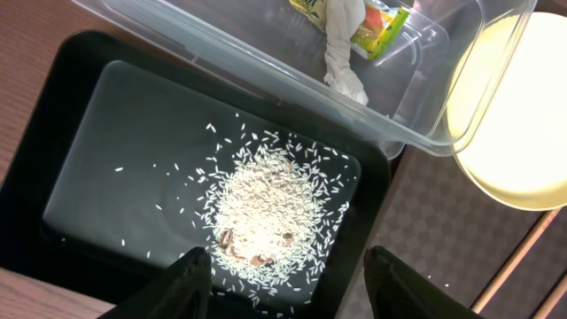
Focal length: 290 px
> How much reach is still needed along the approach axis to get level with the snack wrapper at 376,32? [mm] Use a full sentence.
Looking down the gripper's axis, the fingertips are behind the snack wrapper at 376,32 by 210 mm.
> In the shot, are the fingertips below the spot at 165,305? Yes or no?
No.
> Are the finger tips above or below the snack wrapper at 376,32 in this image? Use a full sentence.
In the image, the finger tips are below the snack wrapper at 376,32.
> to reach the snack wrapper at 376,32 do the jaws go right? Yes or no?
yes
